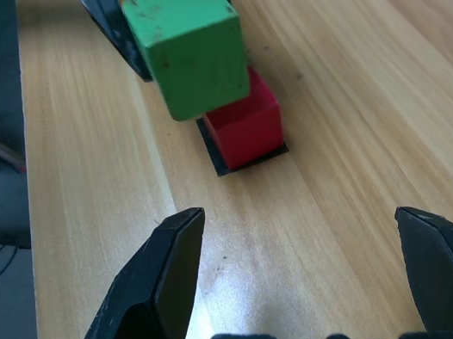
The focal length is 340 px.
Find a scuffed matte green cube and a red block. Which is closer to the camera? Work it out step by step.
Scuffed matte green cube: at (189, 39), depth: about 13.2 cm
Red block: at (245, 129), depth: about 19.3 cm
Comparison: 13.2 < 19.3
Closer: scuffed matte green cube
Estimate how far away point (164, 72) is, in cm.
13.9
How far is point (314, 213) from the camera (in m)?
0.20
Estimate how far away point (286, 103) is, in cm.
24.0
